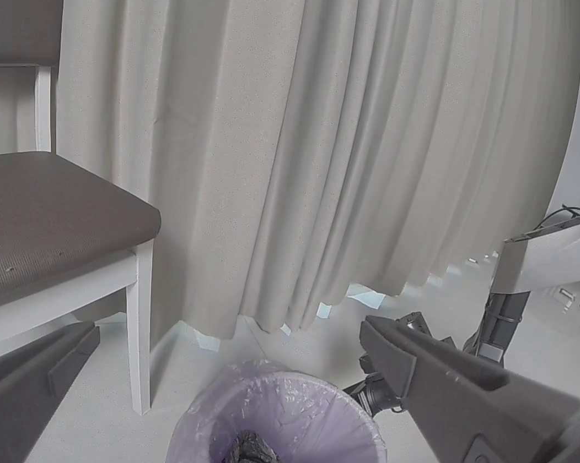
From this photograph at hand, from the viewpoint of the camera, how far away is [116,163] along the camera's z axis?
45.6 centimetres

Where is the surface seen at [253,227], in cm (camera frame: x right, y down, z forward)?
(-7.1, -0.8, 56.0)

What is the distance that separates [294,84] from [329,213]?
28.4 cm

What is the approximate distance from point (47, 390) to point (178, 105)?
0.43 m

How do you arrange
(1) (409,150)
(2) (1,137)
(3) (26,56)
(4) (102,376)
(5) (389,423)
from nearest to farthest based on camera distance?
(3) (26,56)
(2) (1,137)
(4) (102,376)
(5) (389,423)
(1) (409,150)

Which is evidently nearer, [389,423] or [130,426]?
[130,426]

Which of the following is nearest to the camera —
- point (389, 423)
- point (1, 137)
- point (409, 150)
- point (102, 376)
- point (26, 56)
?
point (26, 56)

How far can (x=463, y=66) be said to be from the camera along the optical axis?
2.397 feet

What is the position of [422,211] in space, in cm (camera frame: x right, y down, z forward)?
(43.4, -5.4, 92.1)

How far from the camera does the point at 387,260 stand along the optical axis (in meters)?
1.01

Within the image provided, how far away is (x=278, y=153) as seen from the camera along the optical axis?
61.7cm

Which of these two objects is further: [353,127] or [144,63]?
[353,127]

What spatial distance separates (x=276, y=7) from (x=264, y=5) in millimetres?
21

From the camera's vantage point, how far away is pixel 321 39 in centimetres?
48.3

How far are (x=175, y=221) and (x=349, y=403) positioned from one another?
42.3 cm

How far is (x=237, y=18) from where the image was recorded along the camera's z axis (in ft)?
1.35

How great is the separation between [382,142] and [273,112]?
14.45 inches

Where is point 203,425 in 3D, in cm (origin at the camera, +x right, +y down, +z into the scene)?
(-9.0, 23.7, 30.2)

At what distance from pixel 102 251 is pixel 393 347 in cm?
25.2

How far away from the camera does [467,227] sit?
1.29 meters

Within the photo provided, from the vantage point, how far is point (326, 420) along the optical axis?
1.318ft

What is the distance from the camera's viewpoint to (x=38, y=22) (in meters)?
0.28

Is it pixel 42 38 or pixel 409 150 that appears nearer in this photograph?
pixel 42 38
